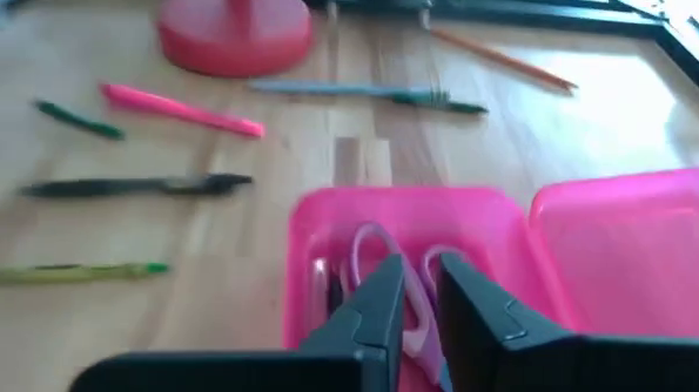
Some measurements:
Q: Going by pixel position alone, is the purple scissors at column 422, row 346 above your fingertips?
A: No.
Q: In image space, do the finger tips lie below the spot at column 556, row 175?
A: Yes.
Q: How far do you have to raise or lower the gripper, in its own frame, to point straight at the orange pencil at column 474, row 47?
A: 72 millimeters up.
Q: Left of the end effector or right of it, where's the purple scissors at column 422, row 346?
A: Right.
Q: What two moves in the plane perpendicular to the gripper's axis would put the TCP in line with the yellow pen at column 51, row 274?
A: 191 millimeters to the left, then 52 millimeters down.
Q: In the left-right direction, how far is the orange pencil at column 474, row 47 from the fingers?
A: 93 millimeters to the right.
